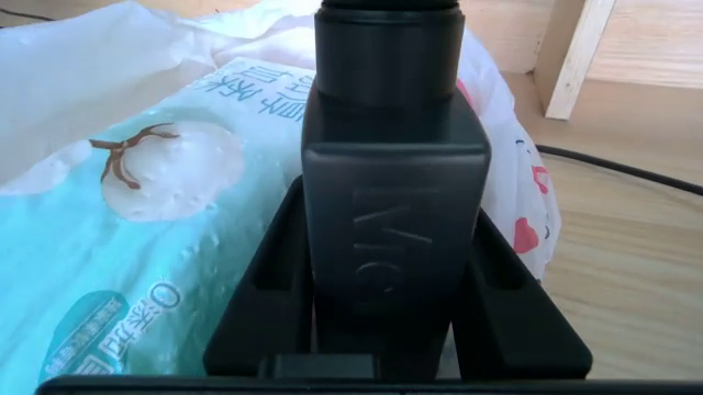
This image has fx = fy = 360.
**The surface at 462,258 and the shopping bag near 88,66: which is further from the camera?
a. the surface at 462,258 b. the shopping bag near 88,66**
b.

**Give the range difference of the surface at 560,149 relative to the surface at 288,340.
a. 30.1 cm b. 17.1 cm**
b.

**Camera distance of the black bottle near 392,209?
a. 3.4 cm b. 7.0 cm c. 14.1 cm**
b.

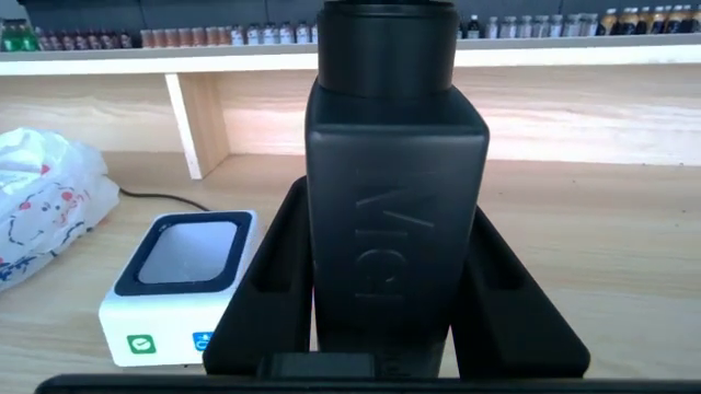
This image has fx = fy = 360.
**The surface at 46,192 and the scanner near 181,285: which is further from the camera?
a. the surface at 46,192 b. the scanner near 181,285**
a.

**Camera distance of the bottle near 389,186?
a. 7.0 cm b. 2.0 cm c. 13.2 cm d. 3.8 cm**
a.

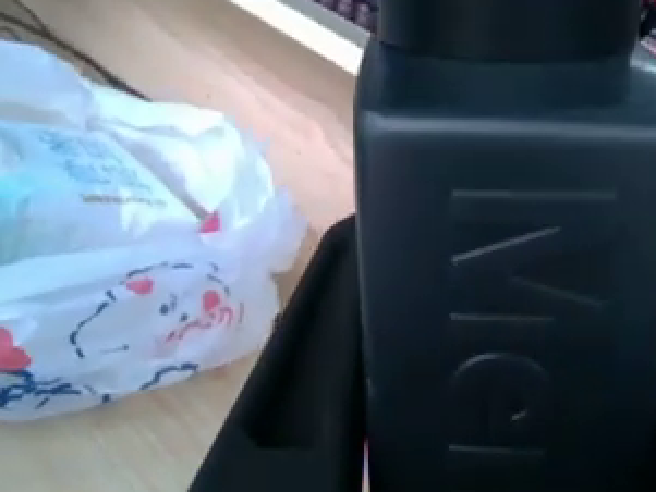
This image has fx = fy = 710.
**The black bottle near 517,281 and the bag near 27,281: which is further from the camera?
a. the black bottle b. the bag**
b.

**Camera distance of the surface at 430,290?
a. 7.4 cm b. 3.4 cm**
a.

